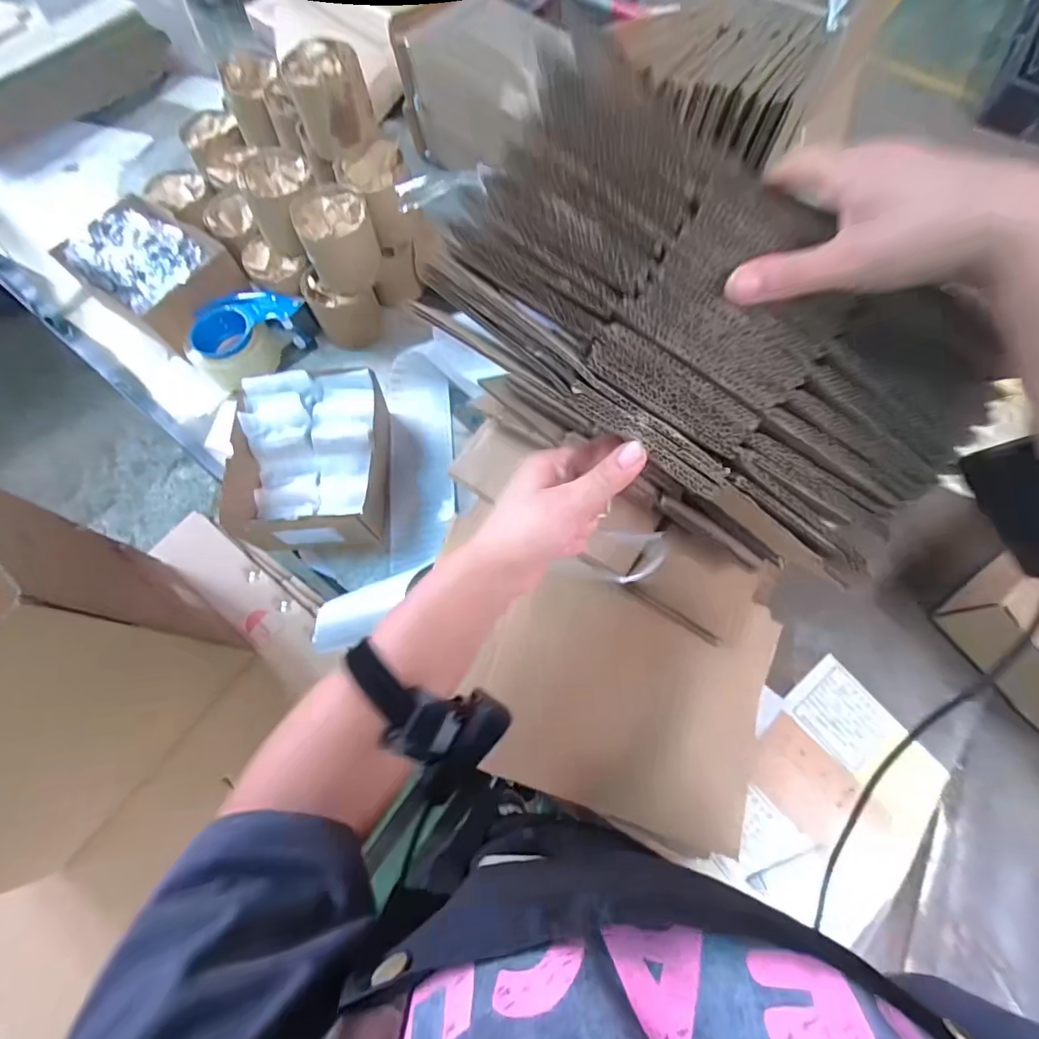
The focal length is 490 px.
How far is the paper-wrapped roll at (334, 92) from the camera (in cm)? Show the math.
Endpoints: (304, 40), (356, 152)
True span: about 15.0 cm
Span in the image = sqrt((356 - 304)^2 + (152 - 40)^2) = 123 px
Depth = focal length * true span / span in the image = 490 * 15.0 / 123 = 59.8 cm
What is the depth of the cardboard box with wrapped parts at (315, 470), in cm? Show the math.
Endpoints: (302, 369), (302, 550)
True span: about 22.1 cm
Span in the image = 550 - 369 = 181 px
Depth = focal length * true span / span in the image = 490 * 22.1 / 181 = 59.8 cm
